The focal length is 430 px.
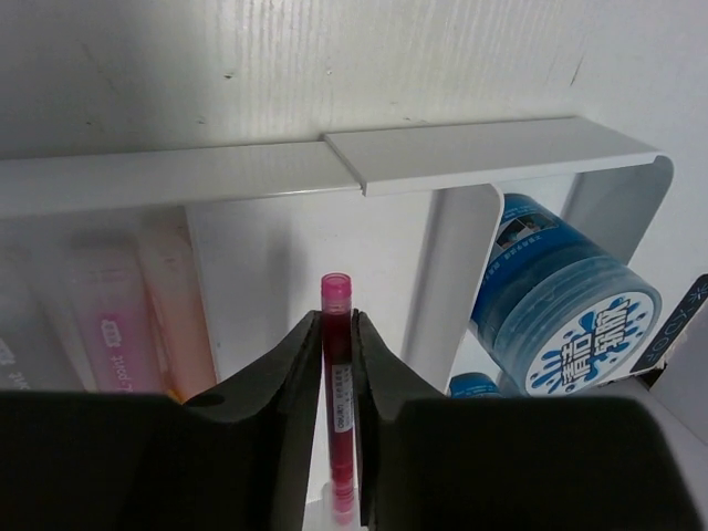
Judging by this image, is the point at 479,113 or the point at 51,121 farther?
the point at 479,113

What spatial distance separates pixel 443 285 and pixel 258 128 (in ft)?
0.341

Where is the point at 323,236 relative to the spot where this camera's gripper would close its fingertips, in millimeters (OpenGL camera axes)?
(-6, 31, -27)

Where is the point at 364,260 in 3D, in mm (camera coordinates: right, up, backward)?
(4, 5, -191)

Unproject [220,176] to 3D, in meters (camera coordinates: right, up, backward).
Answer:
(-0.038, 0.027, -0.124)

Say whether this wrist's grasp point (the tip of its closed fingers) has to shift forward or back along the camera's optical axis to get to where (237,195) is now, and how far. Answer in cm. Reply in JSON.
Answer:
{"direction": "back", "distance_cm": 3.4}

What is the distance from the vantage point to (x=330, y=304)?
0.444ft

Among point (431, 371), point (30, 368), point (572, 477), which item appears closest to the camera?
point (572, 477)

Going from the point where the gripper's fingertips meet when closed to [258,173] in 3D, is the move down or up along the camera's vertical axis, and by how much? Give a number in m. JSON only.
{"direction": "up", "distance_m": 0.046}

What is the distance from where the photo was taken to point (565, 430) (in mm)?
33

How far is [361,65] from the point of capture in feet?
0.477

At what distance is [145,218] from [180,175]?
32mm

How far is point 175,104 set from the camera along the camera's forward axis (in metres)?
0.133

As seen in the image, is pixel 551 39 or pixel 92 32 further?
pixel 551 39

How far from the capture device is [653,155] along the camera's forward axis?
0.158m

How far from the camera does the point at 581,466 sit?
31 millimetres

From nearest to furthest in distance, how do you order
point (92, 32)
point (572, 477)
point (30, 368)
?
1. point (572, 477)
2. point (92, 32)
3. point (30, 368)

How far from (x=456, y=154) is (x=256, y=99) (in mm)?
68

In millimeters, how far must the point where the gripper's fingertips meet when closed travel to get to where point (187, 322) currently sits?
53

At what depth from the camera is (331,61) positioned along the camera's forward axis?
5.56 inches

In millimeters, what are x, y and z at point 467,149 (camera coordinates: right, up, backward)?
(39, 42, -147)

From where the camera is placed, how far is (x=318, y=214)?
16.9 centimetres

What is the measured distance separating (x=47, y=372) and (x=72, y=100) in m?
0.097

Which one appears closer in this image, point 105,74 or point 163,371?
point 105,74

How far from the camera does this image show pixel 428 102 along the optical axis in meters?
0.162

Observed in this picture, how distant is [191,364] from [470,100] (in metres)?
0.148
